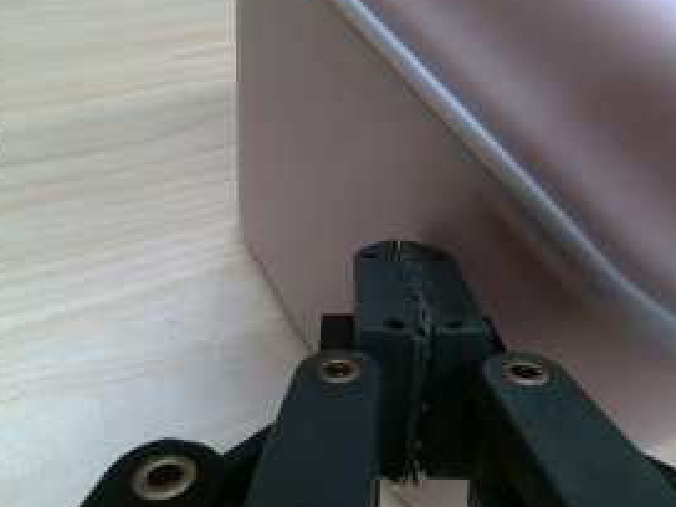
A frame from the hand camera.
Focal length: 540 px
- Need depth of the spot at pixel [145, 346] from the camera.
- From the viewpoint of this photo, the spot at pixel [145, 346] is 7.4 inches away.
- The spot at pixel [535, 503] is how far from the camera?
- The spot at pixel [535, 503] lies at roughly 2.2 inches from the camera.
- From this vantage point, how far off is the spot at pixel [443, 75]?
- From the look of it, the spot at pixel [443, 75] is 3.2 inches from the camera.
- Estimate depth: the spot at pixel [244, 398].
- In this image, the depth of the spot at pixel [244, 398] is roughly 7.2 inches.
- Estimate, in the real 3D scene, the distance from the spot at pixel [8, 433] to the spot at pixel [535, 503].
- The estimated distance from the spot at pixel [535, 503] to the spot at pixel [8, 433] is 6.5 inches.
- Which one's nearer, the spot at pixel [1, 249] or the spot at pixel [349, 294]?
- Between the spot at pixel [1, 249] and the spot at pixel [349, 294], the one closer to the camera is the spot at pixel [349, 294].
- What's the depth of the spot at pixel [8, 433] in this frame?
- The z-distance from the camera to the spot at pixel [8, 433] is 6.5 inches.
